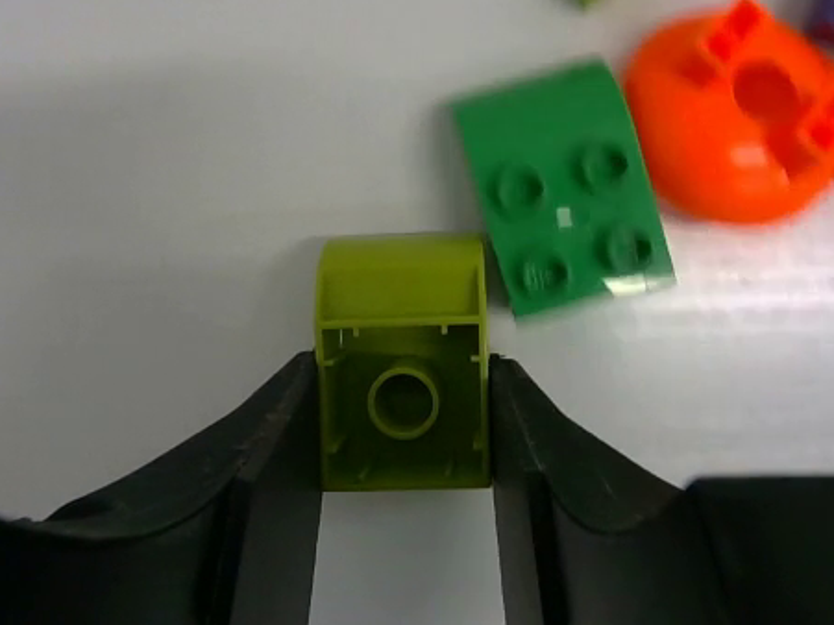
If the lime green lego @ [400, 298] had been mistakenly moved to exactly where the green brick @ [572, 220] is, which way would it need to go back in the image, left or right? left
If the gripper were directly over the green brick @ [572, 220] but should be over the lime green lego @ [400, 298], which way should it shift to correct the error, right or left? left
